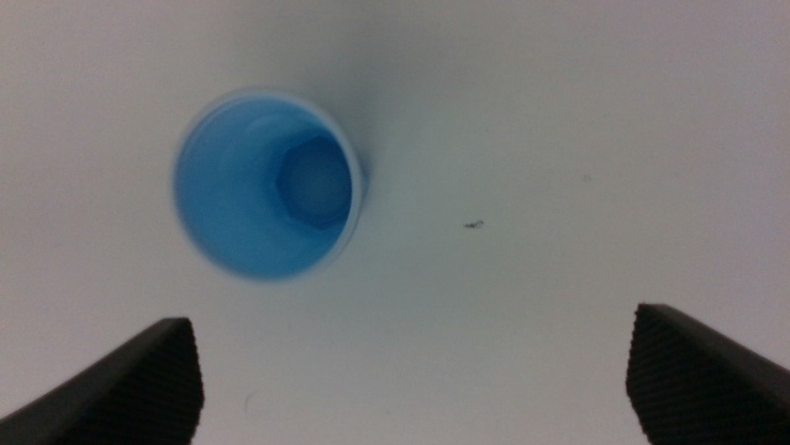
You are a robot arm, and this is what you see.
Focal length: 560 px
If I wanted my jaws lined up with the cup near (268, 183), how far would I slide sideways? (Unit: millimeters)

left 65

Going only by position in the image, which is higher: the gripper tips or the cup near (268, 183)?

the cup near (268, 183)

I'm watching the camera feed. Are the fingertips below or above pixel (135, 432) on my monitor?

above

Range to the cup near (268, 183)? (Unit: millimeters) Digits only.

261

